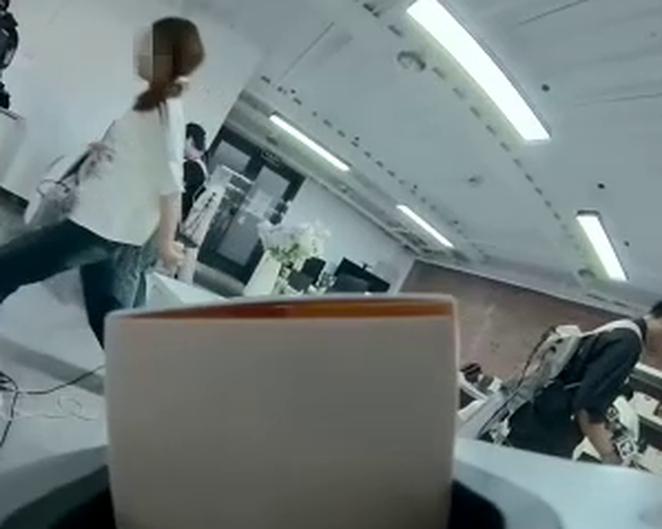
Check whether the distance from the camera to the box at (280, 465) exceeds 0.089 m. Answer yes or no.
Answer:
No
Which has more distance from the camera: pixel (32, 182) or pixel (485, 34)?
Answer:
The farther one is pixel (32, 182).
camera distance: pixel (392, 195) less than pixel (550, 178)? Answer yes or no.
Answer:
No
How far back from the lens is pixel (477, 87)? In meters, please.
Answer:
Close to 2.45 m.
